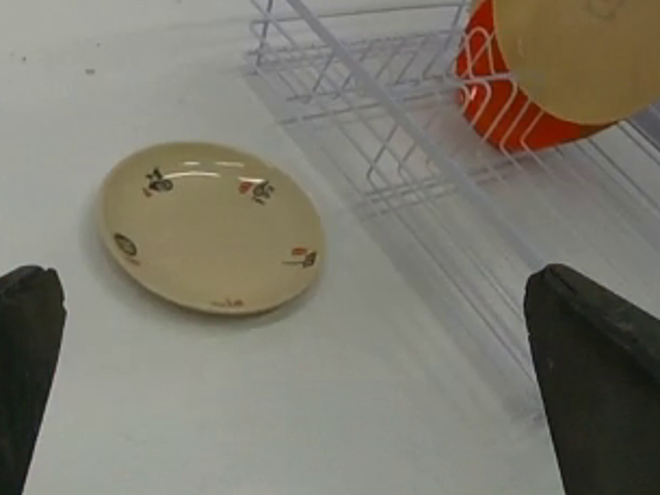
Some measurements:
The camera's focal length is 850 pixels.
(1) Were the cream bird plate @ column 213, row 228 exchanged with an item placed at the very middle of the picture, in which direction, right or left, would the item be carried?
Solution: left
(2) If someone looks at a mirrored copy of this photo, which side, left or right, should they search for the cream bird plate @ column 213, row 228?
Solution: right
